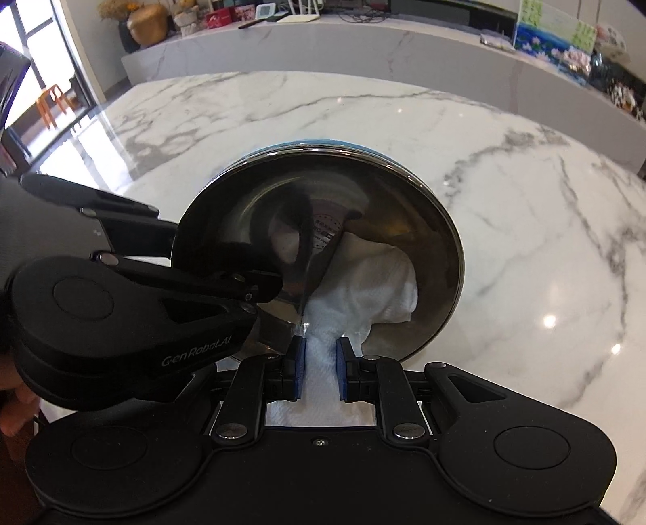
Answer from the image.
Guess how far the point at x=294, y=251 is from the lens. Report lengths in millimeters. No need to be exact.
About 138 mm
what is distance between the point at x=396, y=206 and the long marble counter located at x=363, y=44
Report lengths in millimeters. No need to be exact.
About 1374 mm
What distance separates the long marble counter located at x=363, y=44 from the camera in millimeters? No need to be exact.
About 1058 mm
Would you say the white cloth located at x=376, y=282 or the point at x=177, y=108 is farther from the camera?
The point at x=177, y=108
Now find how far the white cloth located at x=376, y=282 is from the point at x=294, y=251. Report lengths in millimeters. No need to be exact.
About 40 mm
Looking at this photo, would you say the point at x=378, y=68 is nearer to the camera than the point at x=284, y=149?
No
the camera and the point at x=352, y=74 less than 820 mm apart?
No
